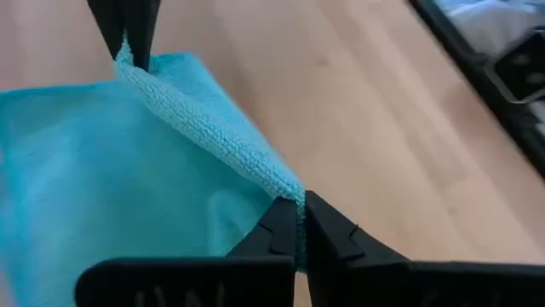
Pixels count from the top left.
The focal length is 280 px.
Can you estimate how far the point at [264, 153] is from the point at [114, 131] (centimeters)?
11.4

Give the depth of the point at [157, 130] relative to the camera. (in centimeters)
17.6

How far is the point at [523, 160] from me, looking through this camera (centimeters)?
21.7

